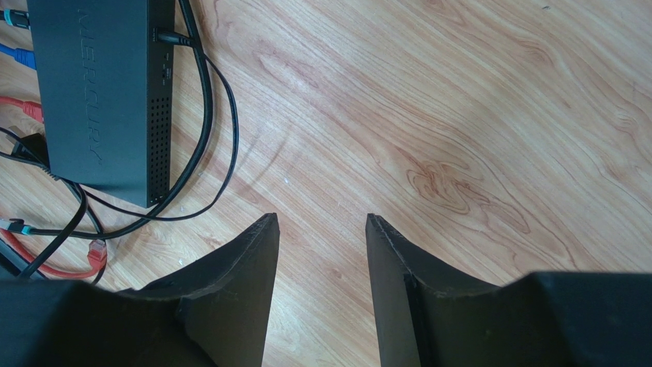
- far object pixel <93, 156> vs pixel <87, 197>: pixel <87, 197>
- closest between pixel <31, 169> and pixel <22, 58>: pixel <22, 58>
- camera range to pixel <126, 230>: 29.4 centimeters
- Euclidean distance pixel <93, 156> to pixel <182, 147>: 7.0 centimeters
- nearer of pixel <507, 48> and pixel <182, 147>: pixel <507, 48>
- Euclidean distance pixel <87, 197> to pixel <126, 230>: 5.8 centimeters
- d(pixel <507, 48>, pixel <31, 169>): 41.9 centimeters
